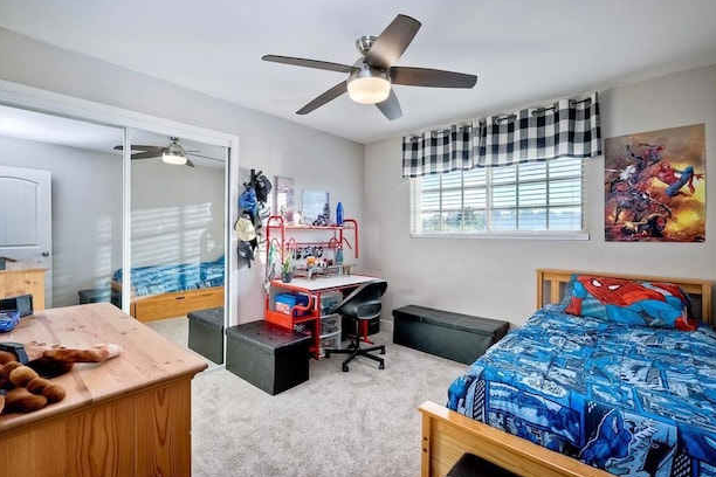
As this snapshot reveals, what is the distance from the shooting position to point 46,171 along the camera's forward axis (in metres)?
2.44

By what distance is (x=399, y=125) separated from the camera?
387 centimetres

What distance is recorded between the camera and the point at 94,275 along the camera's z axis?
8.61 feet

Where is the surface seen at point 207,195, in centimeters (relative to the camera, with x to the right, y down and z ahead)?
(-143, -41, 321)

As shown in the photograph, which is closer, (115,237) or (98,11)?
(98,11)

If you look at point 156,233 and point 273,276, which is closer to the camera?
point 156,233

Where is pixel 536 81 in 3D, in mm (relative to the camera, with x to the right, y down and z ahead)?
(1451, -1280, 2696)

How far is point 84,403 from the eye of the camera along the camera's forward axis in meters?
0.85

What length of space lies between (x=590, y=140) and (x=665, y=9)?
3.80 ft

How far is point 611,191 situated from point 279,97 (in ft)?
9.91

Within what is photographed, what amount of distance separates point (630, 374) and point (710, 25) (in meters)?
2.12

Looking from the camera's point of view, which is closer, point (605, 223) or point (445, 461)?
point (445, 461)

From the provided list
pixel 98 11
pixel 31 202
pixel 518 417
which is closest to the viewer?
pixel 518 417

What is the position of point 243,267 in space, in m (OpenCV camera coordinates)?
(-1.12, 0.28, 3.33)

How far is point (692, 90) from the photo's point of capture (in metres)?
2.49

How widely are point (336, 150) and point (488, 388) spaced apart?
3390 millimetres

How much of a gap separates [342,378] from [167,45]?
281 cm

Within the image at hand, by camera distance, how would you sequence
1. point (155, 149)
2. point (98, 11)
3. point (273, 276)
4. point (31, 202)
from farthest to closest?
1. point (273, 276)
2. point (155, 149)
3. point (31, 202)
4. point (98, 11)

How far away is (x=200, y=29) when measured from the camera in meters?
2.07

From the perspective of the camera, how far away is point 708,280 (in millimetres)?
2463

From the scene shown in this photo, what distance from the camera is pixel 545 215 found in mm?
3238

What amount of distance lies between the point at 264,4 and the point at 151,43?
3.09ft

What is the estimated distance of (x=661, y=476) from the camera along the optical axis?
1.13 metres
